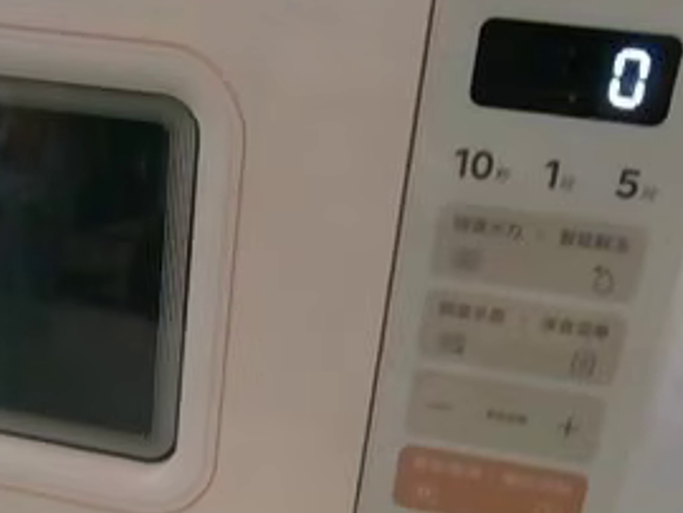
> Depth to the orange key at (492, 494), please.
Maybe 31.5 cm.
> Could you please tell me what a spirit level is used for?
A spirit level is used to check whether a surface is perfectly horizontal or vertical.
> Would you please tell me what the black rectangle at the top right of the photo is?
It is a digital display with a lit digit on it.
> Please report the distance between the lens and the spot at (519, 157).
28.9 cm.
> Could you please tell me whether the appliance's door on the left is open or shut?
It is shut.
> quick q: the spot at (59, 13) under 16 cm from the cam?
no
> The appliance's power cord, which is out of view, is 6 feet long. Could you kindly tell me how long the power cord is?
The power cord is 6 feet long.
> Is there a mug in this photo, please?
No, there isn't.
